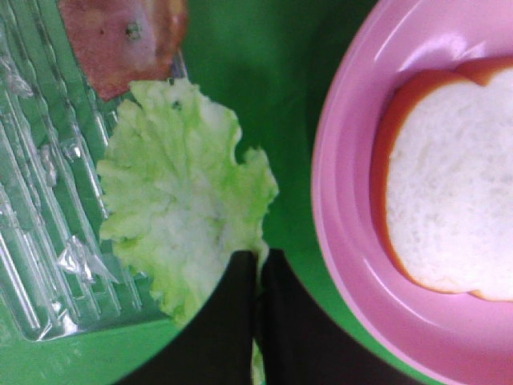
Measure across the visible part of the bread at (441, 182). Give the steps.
True size ≈ 9.3 cm
Edges: (441, 70), (441, 291)
Size in the image = 291 - 70 = 221 px
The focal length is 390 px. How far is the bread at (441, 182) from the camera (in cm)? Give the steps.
Distance = focal length × true size / size in the image = 390 × 9.3 / 221 = 16.4 cm
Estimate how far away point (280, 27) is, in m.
0.163
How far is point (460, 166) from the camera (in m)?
0.154
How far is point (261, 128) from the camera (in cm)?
17.4
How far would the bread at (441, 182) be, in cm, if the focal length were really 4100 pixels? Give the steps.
Distance = focal length × true size / size in the image = 4100 × 9.3 / 221 = 172.5 cm
